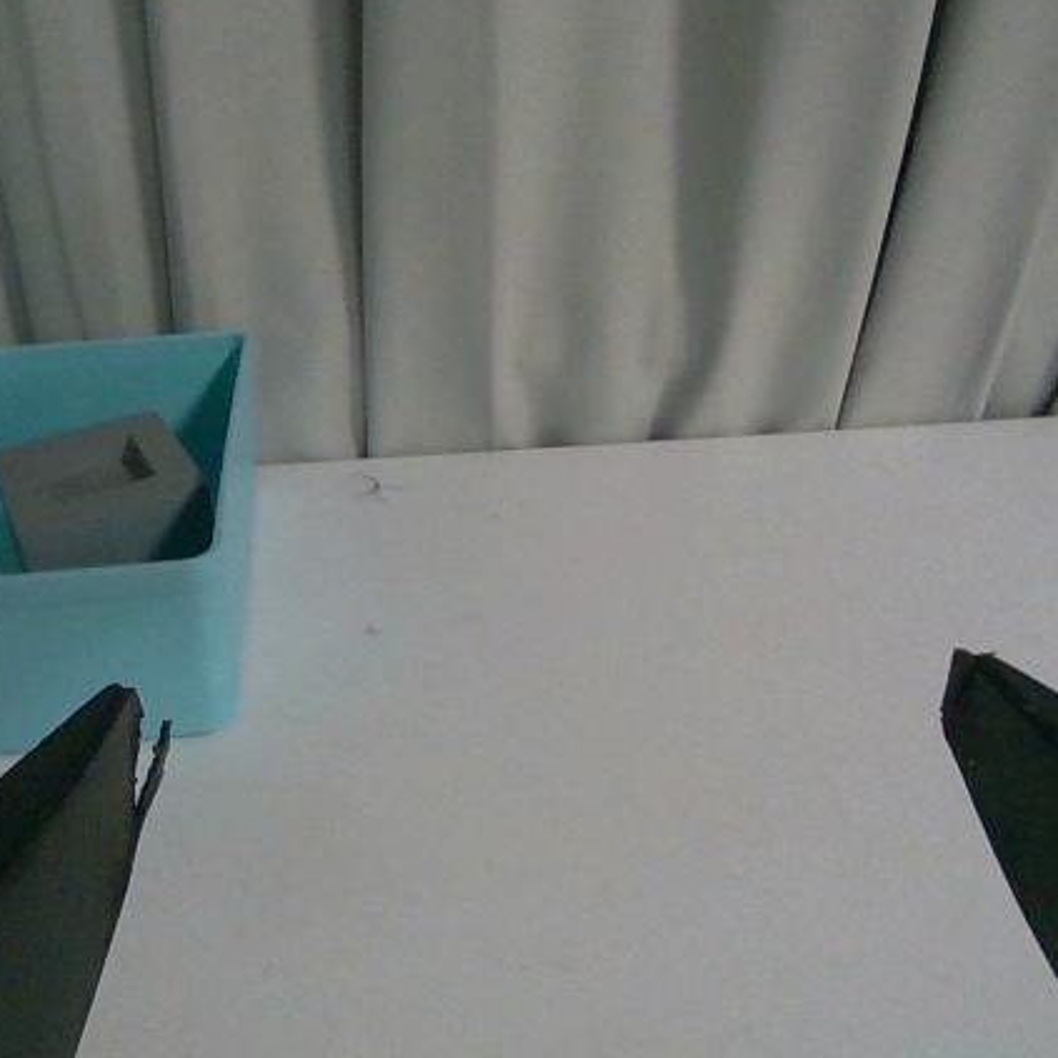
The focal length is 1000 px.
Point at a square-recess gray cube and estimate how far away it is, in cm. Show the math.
Location: (108, 493)
Edge pixels: (12, 523), (198, 475)
Span in pixels = sqrt((198 - 12)**2 + (523 - 475)**2) = 192 px
Physical span ~ 8.7 cm
Distance from the camera = focal length * physical span / span in pixels = 1000 * 8.7 / 192 = 45.3 cm
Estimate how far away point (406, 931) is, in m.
0.366
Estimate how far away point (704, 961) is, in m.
0.353
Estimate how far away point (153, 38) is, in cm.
50.6
